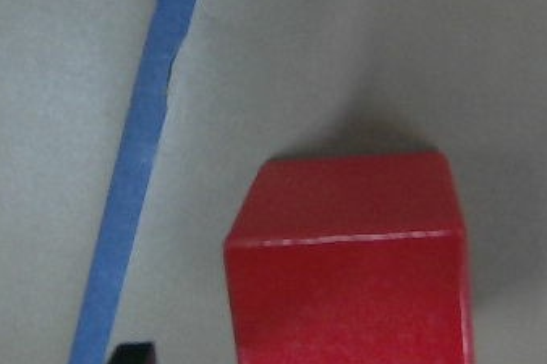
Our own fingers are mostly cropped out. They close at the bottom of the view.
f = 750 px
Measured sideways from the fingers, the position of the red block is 8 millimeters left.
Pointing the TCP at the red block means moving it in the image up.
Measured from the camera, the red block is 149 millimeters away.
